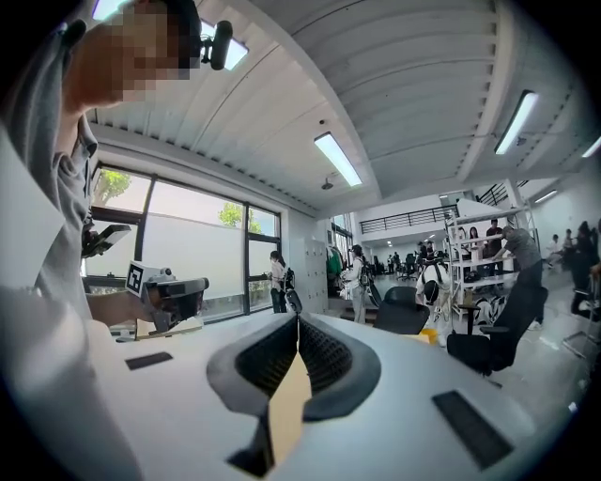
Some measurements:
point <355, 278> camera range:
2.33 meters
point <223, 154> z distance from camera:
1.78 meters
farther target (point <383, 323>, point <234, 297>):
Point <234, 297>
